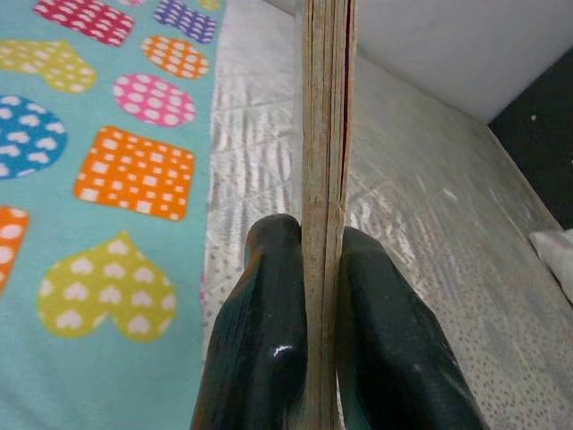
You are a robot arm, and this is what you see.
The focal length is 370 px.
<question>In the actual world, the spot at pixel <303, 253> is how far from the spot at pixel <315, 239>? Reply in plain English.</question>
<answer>distance from the spot at pixel <303, 253> to the spot at pixel <315, 239> is roughly 0.4 cm</answer>
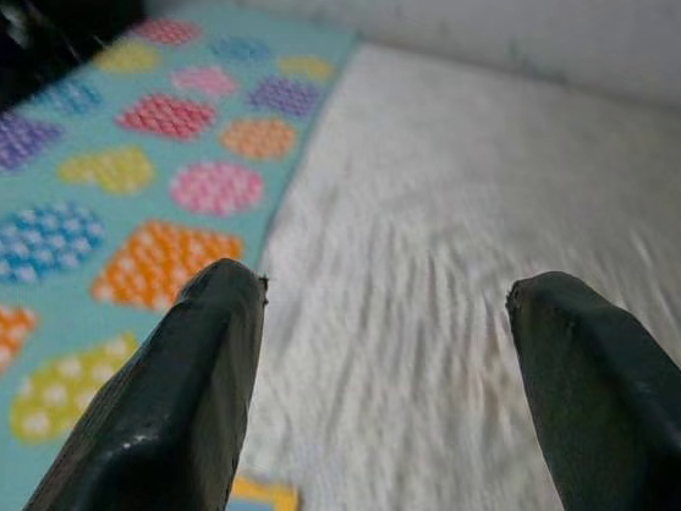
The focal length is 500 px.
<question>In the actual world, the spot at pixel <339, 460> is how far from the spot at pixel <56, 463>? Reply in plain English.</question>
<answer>distance from the spot at pixel <339, 460> to the spot at pixel <56, 463> is roughly 41.1 cm</answer>
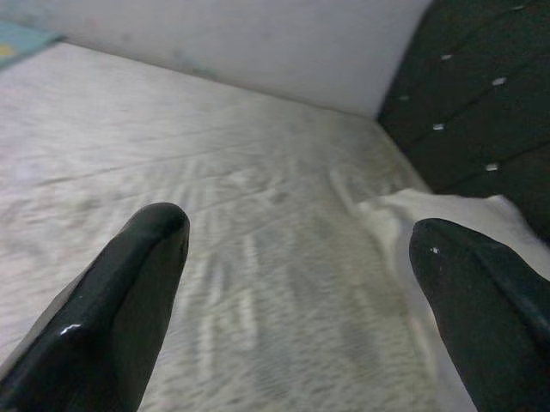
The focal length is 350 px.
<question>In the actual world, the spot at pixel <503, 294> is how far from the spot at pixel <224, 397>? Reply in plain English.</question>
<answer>distance from the spot at pixel <503, 294> to the spot at pixel <224, 397> is roughly 43.3 cm</answer>
